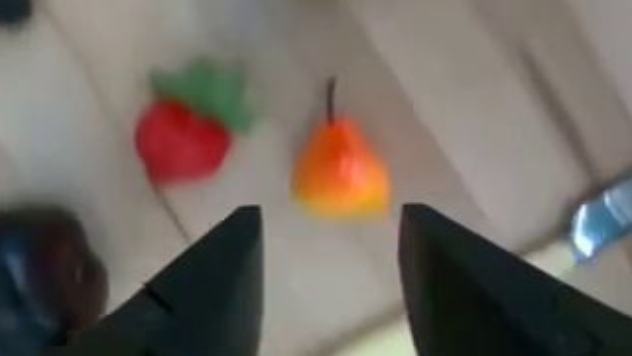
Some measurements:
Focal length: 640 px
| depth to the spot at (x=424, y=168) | 22.5 centimetres |
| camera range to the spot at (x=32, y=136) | 22.9 centimetres |
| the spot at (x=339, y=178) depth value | 20.3 centimetres |
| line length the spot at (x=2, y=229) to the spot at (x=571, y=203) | 18.9 centimetres |
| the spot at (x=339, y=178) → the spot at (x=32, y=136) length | 11.5 centimetres |
